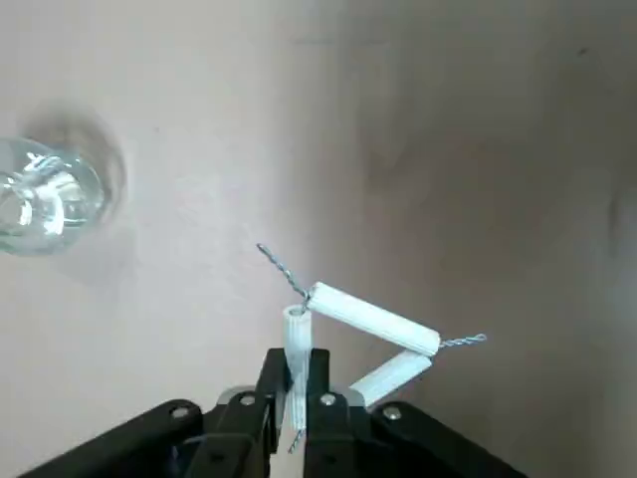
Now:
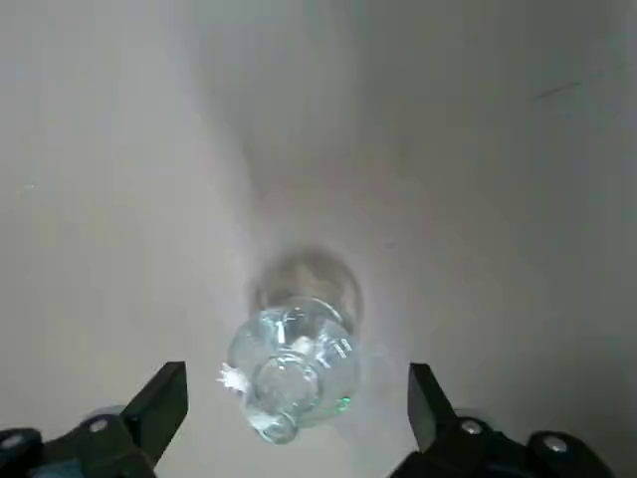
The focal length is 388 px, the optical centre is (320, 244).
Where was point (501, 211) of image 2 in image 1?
[255, 133]
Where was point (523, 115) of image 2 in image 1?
[286, 56]
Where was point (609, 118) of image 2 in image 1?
[349, 83]
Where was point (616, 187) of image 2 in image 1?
[345, 142]
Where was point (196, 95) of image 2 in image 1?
out of view
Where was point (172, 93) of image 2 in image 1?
out of view
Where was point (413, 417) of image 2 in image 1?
on the gripper
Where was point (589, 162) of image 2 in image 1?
[329, 114]
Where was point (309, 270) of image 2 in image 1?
[82, 135]
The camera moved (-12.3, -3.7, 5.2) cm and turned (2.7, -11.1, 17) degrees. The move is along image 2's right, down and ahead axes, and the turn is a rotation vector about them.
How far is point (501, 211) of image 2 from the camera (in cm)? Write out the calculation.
Match in image 1: (255, 133)
Lens distortion: small
Without the rotation = (255, 133) rotated by (-2.7, 11.1, -17) degrees = (304, 166)
Parallax in x = 304 - 501 = -197 px
Pixels from centre = 304 - 320 = -16 px
Depth = (focal length * move right - pixels from centre * move ahead) / parallax = (388 * (-12.3) - (-16) * 5.2) / (-197) = (-4772.4 - (-83.2)) / (-197) = -4689.2 / (-197) = 23.8 cm
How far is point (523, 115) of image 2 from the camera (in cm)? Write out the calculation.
Match in image 1: (286, 56)
Lens distortion: small
Without the rotation = (286, 56) rotated by (-2.7, 11.1, -17) degrees = (311, 86)
Parallax in x = 311 - 523 = -212 px
Pixels from centre = 311 - 320 = -9 px
Depth = (focal length * move right - pixels from centre * move ahead) / parallax = (388 * (-12.3) - (-9) * 5.2) / (-212) = (-4772.4 - (-46.8)) / (-212) = -4725.6 / (-212) = 22.3 cm
